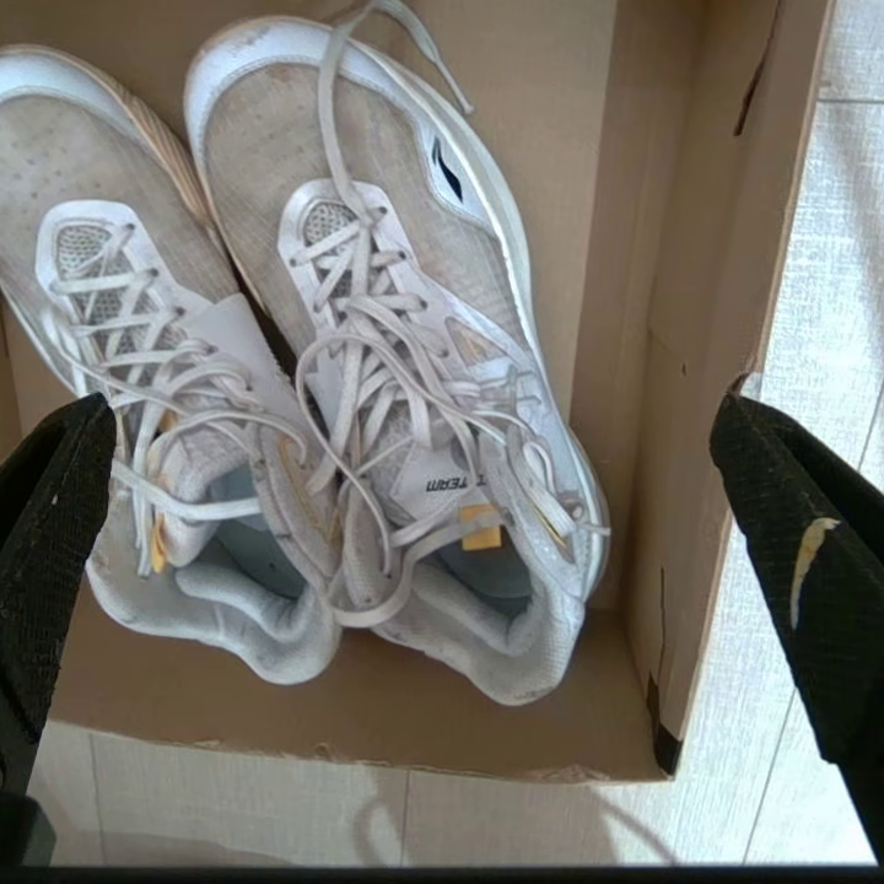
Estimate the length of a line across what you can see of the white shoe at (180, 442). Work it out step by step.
Physical size ≈ 25.7 cm
Edges: (55, 51), (254, 671)
Size in pixels = √((254 − 55)² + (671 − 51)²) = 651 px
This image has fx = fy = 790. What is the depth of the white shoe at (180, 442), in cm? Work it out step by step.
Depth = focal length × physical size / size in pixels = 790 × 25.7 / 651 = 31.2 cm
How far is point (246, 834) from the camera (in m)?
0.472
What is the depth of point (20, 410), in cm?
41.3
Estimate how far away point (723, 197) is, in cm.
27.5
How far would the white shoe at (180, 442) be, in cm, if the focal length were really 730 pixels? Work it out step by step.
Depth = focal length × physical size / size in pixels = 730 × 25.7 / 651 = 28.8 cm
